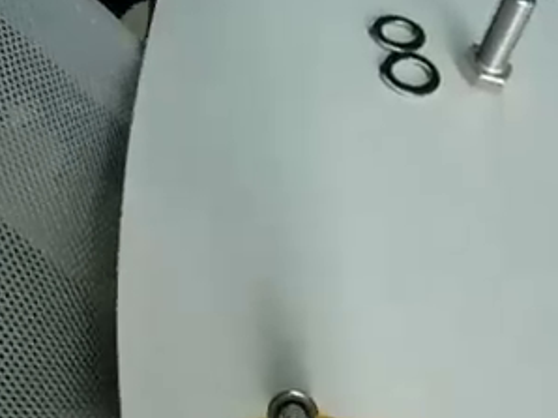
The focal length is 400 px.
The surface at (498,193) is 0.0 cm above the tabletop.
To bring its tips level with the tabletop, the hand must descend 2.6 cm.
